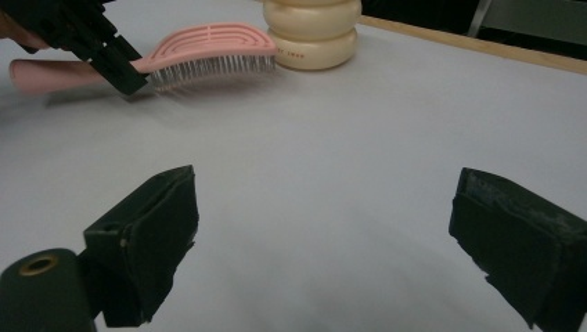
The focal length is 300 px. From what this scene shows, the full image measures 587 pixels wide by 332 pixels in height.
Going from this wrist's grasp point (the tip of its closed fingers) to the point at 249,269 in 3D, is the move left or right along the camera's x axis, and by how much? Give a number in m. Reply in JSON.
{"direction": "left", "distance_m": 0.032}

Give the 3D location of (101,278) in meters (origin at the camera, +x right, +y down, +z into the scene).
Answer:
(-0.040, 0.024, 0.062)

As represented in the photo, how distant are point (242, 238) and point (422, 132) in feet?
0.542

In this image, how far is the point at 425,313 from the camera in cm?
14.3

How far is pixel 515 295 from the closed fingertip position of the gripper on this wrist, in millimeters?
65

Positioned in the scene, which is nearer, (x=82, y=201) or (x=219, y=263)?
(x=219, y=263)

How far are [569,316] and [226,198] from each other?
0.168 metres

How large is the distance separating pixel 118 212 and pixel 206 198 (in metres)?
0.132

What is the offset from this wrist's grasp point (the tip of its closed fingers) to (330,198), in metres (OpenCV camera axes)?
(0.015, 0.012, 0.082)

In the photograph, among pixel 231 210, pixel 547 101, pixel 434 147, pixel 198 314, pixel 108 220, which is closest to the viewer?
pixel 108 220

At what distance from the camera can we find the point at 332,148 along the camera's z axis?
22.9cm

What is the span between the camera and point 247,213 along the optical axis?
187 millimetres

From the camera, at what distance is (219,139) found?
241 millimetres

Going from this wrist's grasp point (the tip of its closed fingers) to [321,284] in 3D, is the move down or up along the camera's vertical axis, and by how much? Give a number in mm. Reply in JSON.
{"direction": "down", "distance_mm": 52}

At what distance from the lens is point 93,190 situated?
0.670ft

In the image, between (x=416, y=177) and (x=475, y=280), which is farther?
(x=416, y=177)

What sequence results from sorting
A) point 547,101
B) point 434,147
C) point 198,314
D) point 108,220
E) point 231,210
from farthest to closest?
1. point 547,101
2. point 434,147
3. point 231,210
4. point 198,314
5. point 108,220

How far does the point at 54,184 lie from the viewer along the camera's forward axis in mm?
208

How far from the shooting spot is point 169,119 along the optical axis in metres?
0.261

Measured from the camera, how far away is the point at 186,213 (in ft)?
0.273

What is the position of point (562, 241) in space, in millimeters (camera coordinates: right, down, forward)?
(53, 15, 59)

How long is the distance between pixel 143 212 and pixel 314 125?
7.77 inches

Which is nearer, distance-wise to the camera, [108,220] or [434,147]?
[108,220]

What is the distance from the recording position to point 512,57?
15.06 inches

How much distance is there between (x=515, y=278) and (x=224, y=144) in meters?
0.201

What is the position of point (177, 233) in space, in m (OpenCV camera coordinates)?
(-0.030, 0.018, 0.079)

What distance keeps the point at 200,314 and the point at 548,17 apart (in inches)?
68.10
